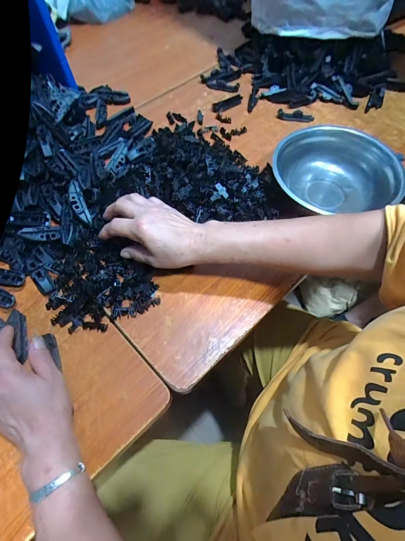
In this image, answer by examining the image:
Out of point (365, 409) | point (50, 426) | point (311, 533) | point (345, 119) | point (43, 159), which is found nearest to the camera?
point (311, 533)

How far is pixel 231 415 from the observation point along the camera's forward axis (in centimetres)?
82.4

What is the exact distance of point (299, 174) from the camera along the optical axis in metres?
0.535

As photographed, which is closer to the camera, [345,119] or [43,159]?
[43,159]

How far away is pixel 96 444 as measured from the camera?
319 millimetres

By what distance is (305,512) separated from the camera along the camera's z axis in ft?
0.618

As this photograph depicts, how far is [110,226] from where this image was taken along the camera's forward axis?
377 millimetres

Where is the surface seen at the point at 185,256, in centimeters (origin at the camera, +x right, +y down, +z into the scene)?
(-2.2, -1.6, 35.7)

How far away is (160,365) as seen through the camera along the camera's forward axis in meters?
0.363

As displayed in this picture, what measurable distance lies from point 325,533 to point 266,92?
758mm

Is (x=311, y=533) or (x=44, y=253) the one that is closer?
(x=311, y=533)

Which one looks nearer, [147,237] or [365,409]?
[365,409]

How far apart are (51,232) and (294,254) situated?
354 mm

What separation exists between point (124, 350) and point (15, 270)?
0.208m

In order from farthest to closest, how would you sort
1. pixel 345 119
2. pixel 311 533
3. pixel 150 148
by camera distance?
pixel 345 119 → pixel 150 148 → pixel 311 533

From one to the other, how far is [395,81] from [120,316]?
2.699ft

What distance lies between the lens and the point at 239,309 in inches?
15.93

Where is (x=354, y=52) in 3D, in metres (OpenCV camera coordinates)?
(0.332, -0.472, 0.655)

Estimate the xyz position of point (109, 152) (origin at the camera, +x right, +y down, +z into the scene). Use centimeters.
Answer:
(-17.8, -22.1, 55.5)

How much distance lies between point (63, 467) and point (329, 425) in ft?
0.824

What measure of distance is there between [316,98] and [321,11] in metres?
0.142

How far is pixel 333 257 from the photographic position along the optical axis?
324 millimetres

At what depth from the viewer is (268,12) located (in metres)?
0.631
